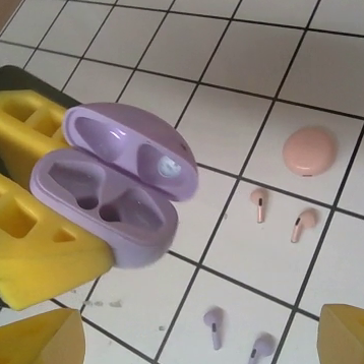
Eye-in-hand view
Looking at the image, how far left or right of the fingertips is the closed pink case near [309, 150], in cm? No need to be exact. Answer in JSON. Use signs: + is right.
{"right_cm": 11}

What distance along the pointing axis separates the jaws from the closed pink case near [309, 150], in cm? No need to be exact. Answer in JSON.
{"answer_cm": 30}

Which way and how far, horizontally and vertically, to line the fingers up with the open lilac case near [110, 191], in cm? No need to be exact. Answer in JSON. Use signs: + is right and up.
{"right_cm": -3, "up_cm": 1}

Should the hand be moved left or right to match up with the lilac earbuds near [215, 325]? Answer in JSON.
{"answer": "right"}

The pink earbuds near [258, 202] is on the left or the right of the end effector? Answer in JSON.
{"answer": "right"}

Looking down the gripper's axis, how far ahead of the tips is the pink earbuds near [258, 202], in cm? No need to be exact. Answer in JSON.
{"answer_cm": 28}

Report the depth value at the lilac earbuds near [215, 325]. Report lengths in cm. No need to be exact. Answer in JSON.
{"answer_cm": 36}

